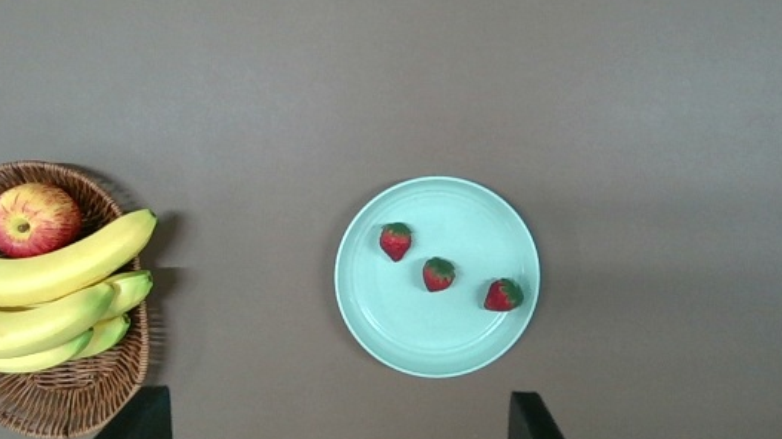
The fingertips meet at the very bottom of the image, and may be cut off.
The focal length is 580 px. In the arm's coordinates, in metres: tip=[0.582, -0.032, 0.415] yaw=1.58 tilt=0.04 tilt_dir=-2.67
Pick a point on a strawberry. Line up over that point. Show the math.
Strawberry: pixel (396, 236)
Going straight down, the gripper lands at: (375, 247)
Gap right in the picture ≈ 0.022 m
Gap up in the picture ≈ 0.014 m
Picture right, in the arm's axes = (cos(yaw), sin(yaw)) = (cos(1.58), sin(1.58)) = (-0.009, 1.000)
Picture up, in the arm's axes = (-sin(yaw), cos(yaw)) = (-1.000, -0.009)
Move = gap right * picture right + gap up * picture up = 0.022 * (-0.009, 1.000) + 0.014 * (-1.000, -0.009) = (-0.014, 0.022) m
New position = tip + move = (0.582, -0.032) + (-0.014, 0.022) = (0.568, -0.010) m
Distance to move = sqrt((-0.014)^2 + 0.022^2) = 0.026 m
Already lined up (within 0.02 m)? 0.026 >= 0.02, so no
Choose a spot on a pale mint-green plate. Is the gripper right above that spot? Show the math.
Pale mint-green plate: pixel (429, 334)
Going straight down, the gripper lands at: (375, 247)
Gap right in the picture ≈ 0.054 m
Gap up in the picture ≈ -0.090 m
Picture right, in the arm's axes = (cos(yaw), sin(yaw)) = (cos(1.58), sin(1.58)) = (-0.009, 1.000)
Picture up, in the arm's axes = (-sin(yaw), cos(yaw)) = (-1.000, -0.009)
Move = gap right * picture right + gap up * picture up = 0.054 * (-0.009, 1.000) + (-0.090) * (-1.000, -0.009) = (0.090, 0.055) m
New position = tip + move = (0.582, -0.032) + (0.090, 0.055) = (0.672, 0.023) m
Distance to move = sqrt(0.090^2 + 0.055^2) = 0.105 m
Lined up (within 0.02 m)? 0.105 >= 0.02, so no
